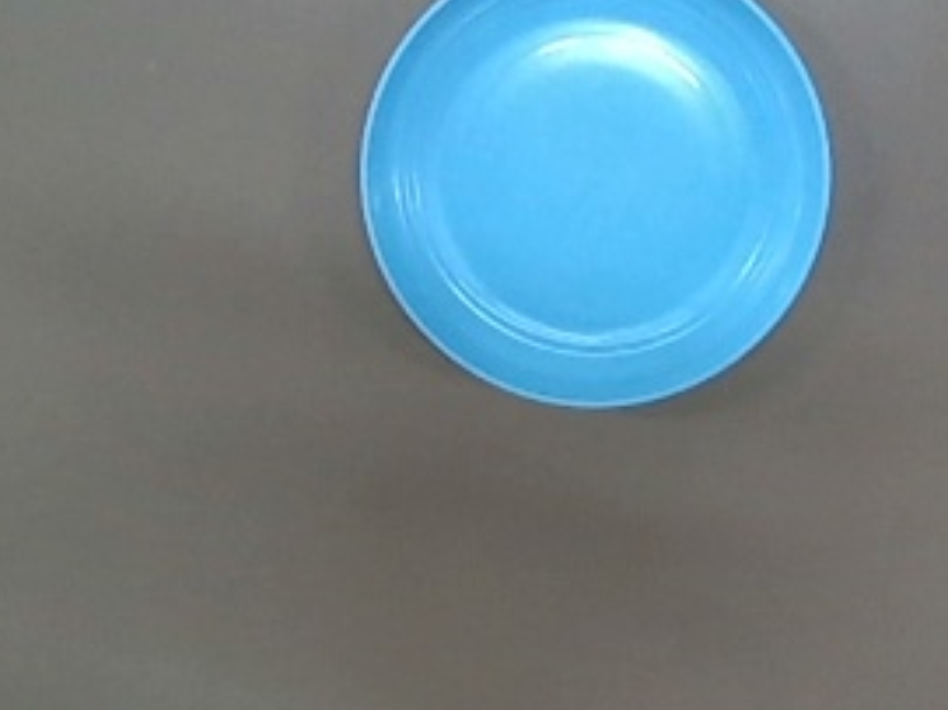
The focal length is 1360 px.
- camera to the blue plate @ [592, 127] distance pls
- 58.4 centimetres
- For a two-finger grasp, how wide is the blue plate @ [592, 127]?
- 19.7 centimetres
